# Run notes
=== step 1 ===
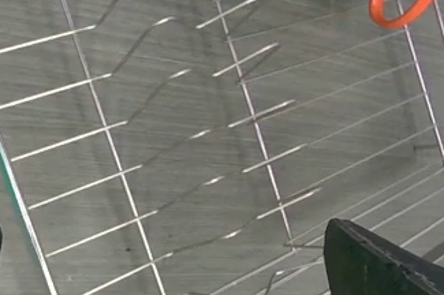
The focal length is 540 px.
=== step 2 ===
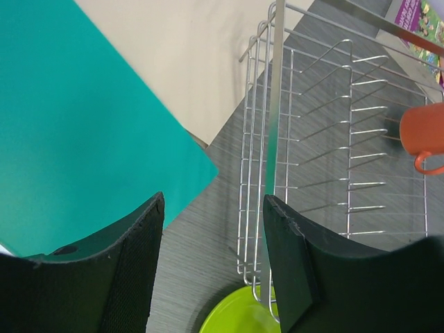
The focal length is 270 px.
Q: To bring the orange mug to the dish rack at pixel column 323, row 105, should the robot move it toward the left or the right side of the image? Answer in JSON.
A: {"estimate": "left"}
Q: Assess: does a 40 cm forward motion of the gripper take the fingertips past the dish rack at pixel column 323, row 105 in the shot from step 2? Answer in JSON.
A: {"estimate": true}
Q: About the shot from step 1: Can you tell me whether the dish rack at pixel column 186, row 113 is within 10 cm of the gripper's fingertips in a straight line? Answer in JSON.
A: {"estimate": false}
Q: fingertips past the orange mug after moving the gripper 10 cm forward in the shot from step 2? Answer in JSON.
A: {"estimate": false}
